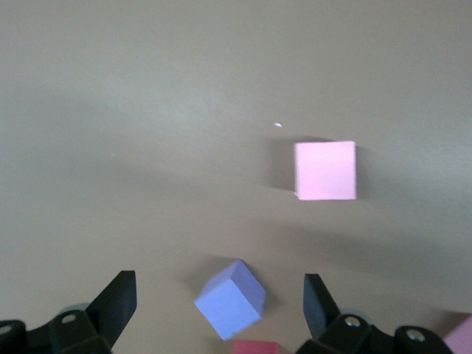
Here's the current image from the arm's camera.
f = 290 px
Is the gripper to the left of the pink block @ (325, 165) in the image? Reply YES or NO. Answer: YES
Quick check: fingertips to the pink block @ (325, 165), along the approach axis, how far, in m? Answer: 0.146 metres
In the camera's picture, would you move the gripper up or down to point at the pink block @ (325, 165)? Answer: up
